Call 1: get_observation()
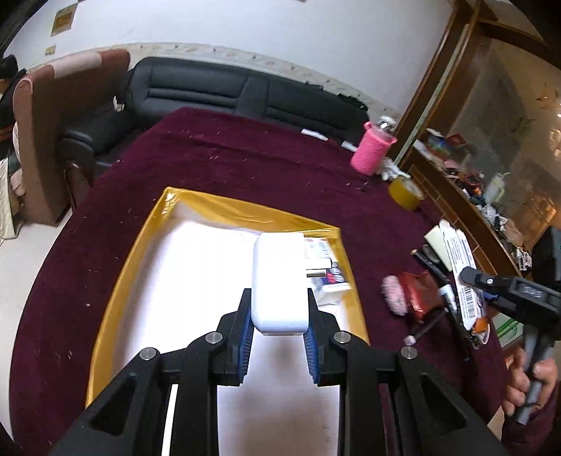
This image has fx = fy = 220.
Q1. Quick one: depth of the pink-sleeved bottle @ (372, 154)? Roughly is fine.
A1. 56 centimeters

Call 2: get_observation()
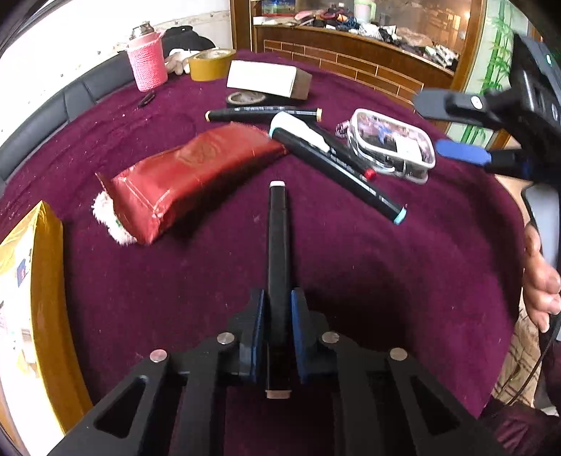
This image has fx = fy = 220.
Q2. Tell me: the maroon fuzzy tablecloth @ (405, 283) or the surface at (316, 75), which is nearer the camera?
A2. the maroon fuzzy tablecloth @ (405, 283)

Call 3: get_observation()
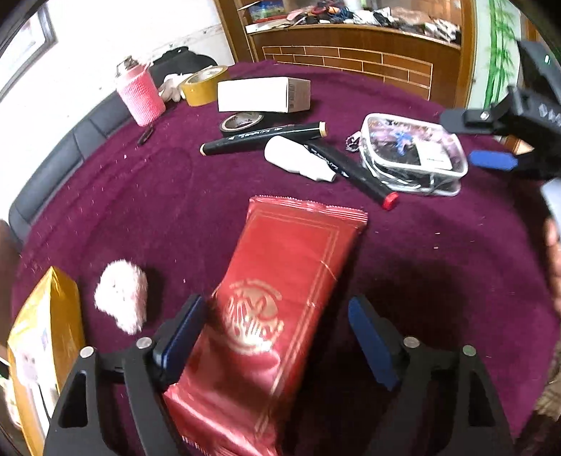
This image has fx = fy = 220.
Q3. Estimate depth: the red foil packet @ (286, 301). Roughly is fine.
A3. 11 centimeters

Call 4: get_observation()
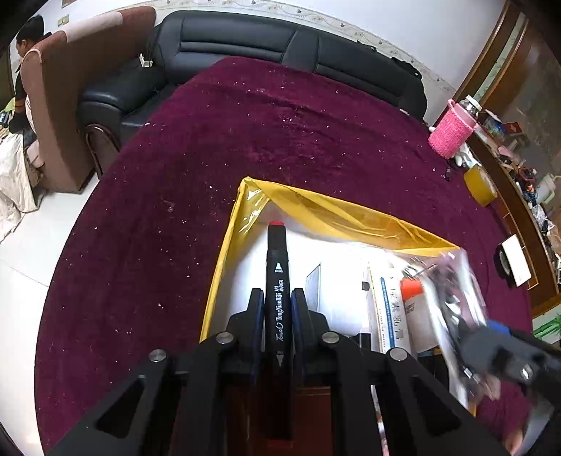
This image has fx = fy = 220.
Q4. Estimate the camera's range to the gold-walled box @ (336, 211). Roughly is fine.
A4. 16 centimeters

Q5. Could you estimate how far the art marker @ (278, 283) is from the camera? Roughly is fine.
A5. 13 centimeters

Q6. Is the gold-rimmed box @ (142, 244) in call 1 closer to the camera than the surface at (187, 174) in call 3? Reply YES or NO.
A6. YES

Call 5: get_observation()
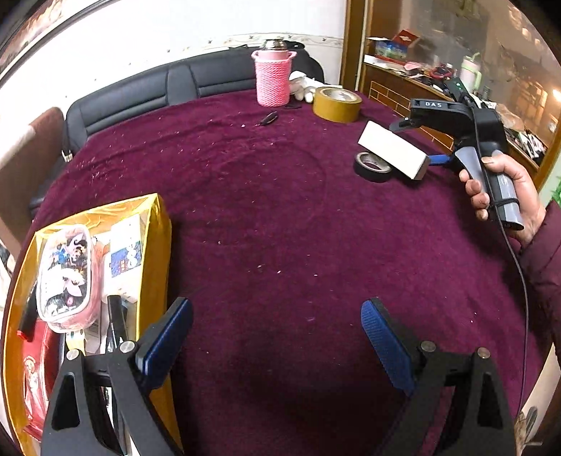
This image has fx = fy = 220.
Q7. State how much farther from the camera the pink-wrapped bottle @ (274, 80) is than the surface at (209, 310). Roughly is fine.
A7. 25 centimeters

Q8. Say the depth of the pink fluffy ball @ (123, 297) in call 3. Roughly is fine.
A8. 12 centimeters

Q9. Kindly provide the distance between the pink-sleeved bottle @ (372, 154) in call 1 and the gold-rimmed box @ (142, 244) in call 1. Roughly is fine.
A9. 59 centimeters

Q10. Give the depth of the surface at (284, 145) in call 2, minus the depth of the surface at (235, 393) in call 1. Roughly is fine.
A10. 6 centimeters

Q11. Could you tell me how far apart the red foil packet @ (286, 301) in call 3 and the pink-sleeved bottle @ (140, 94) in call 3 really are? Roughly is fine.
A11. 51 centimeters

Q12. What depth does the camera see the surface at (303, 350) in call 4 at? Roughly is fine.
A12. 7 centimeters

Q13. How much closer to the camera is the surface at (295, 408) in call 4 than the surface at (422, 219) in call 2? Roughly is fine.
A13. 9 centimeters

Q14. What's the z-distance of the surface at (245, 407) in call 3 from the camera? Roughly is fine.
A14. 8 centimeters

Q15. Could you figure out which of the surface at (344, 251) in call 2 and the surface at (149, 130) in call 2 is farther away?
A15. the surface at (149, 130) in call 2

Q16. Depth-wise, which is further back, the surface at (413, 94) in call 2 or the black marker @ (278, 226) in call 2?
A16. the surface at (413, 94) in call 2

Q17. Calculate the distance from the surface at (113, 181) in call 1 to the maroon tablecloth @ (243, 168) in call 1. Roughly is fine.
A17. 24 centimeters

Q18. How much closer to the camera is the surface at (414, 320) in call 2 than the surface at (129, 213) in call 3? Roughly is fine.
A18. 10 centimeters

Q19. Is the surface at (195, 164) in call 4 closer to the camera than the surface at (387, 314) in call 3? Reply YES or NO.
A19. NO

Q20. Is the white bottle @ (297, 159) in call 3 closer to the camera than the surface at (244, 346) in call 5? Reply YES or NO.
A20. NO

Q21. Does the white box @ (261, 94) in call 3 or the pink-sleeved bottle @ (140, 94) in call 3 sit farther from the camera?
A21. the pink-sleeved bottle

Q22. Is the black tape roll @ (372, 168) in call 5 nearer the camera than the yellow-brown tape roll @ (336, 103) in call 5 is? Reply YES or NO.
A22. YES

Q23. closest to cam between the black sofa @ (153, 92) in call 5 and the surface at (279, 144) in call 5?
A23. the surface at (279, 144) in call 5

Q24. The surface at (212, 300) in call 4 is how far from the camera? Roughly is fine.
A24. 10 centimeters

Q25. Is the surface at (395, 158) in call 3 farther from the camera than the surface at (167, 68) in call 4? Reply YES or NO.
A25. NO

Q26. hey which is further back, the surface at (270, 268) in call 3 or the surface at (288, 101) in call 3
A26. the surface at (288, 101) in call 3

